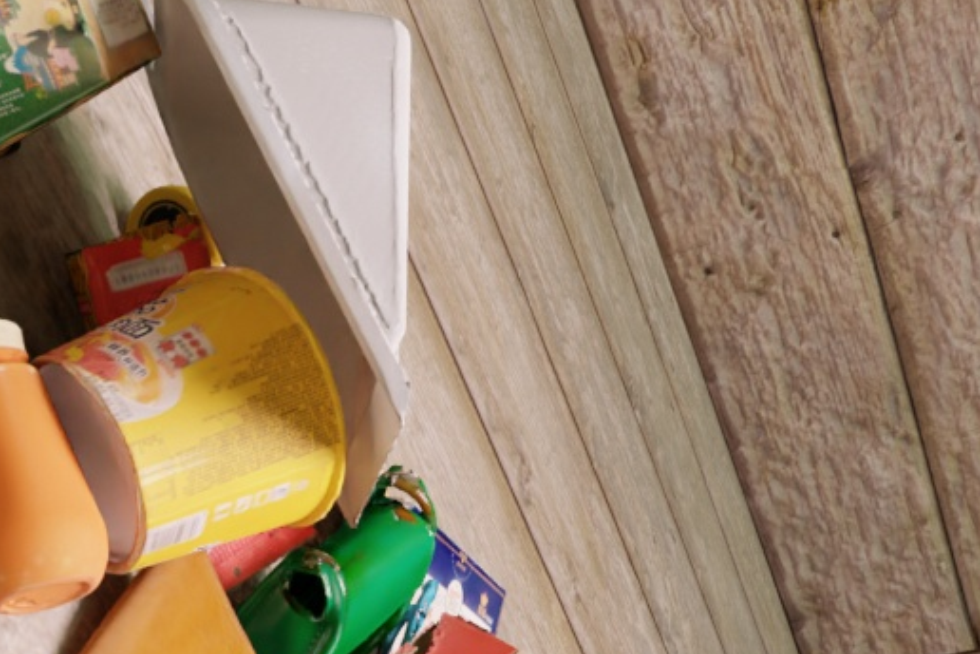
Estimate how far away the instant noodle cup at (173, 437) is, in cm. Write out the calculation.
Endpoints: (195, 269), (285, 527)
Physical size ≈ 13.1 cm
Size in pixels = √((285 - 195)² + (527 - 269)²) = 273 px
Focal length ≈ 1740 px
Distance = focal length · physical size / size in pixels = 1740 · 13.1 / 273 = 83.5 cm
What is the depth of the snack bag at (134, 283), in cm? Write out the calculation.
Endpoints: (129, 210), (306, 543)
Physical size ≈ 20.9 cm
Size in pixels = √((306 - 129)² + (543 - 210)²) = 377 px
Distance = focal length · physical size / size in pixels = 1740 · 20.9 / 377 = 96.5 cm
